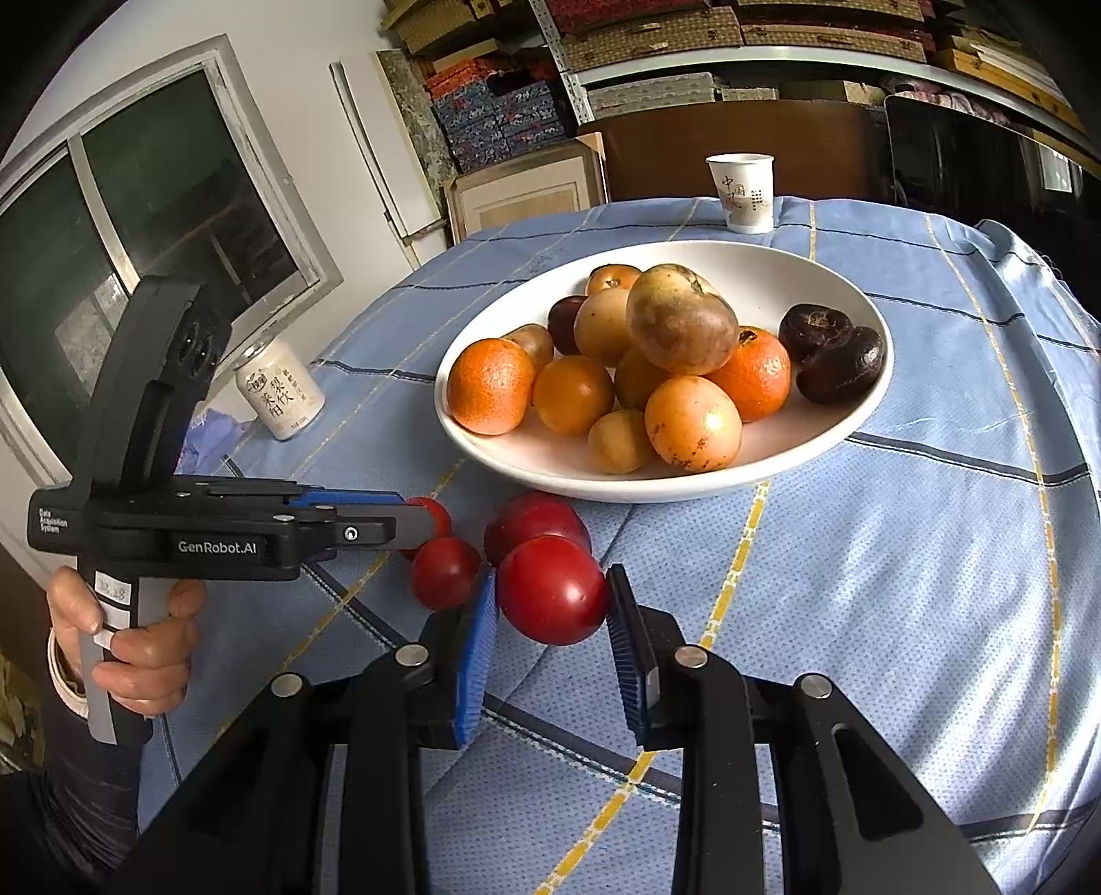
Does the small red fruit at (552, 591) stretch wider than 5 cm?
no

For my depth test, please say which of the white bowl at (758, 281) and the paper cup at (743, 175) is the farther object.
paper cup

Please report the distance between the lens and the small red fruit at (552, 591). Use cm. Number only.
10.8

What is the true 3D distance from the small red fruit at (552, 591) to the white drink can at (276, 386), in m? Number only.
0.337

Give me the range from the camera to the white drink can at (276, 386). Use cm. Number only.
31.3

